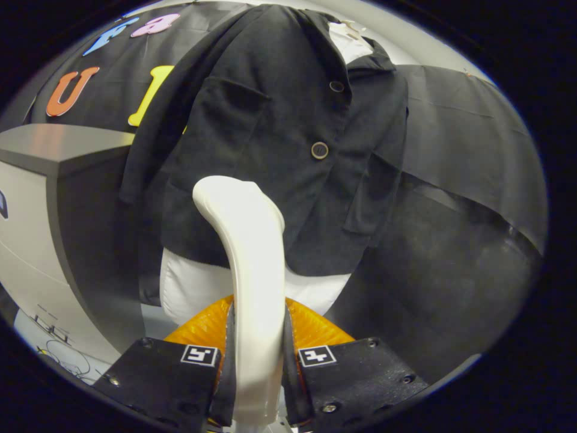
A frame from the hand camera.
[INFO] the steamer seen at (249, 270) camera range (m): 0.112
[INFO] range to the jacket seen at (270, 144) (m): 0.190
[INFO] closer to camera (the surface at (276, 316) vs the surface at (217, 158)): surface at (276, 316)
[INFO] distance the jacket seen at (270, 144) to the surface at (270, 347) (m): 0.202
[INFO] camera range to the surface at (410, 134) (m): 0.503
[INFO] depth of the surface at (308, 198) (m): 0.222
